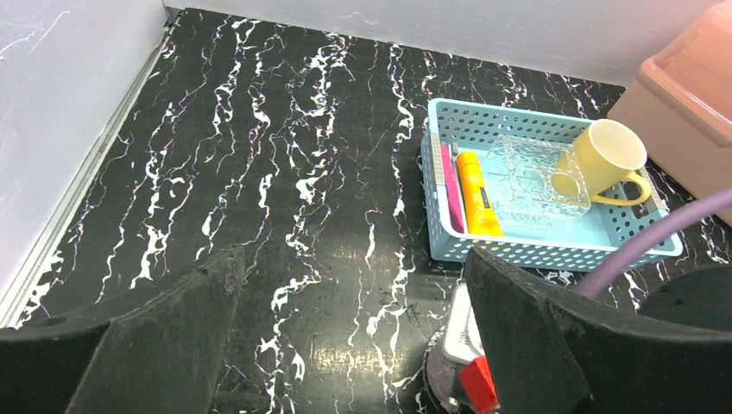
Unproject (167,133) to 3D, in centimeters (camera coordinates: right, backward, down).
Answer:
(-26.0, -50.3, -10.5)

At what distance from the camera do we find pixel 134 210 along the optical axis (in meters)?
0.438

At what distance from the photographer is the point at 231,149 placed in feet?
1.660

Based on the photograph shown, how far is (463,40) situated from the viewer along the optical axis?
678mm

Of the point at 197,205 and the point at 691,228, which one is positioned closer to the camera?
the point at 197,205

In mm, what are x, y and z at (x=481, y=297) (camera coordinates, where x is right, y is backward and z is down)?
(43, -132, 31)

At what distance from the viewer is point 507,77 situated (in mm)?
687

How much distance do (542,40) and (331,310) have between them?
2.007 ft

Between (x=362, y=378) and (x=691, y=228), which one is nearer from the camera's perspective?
(x=362, y=378)

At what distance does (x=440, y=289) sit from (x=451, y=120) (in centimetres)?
23.5

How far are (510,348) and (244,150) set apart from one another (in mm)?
465

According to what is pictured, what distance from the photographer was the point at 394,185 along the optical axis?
1.695ft

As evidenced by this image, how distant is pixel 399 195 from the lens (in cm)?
51.0

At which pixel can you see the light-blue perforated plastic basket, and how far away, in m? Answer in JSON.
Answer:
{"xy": [535, 254], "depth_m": 0.433}

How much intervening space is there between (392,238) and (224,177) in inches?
9.07

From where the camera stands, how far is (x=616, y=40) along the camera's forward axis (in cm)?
66.1

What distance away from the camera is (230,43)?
0.617 meters

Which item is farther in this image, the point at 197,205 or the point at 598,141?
the point at 598,141

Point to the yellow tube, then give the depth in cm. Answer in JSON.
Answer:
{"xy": [479, 194], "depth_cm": 49.4}
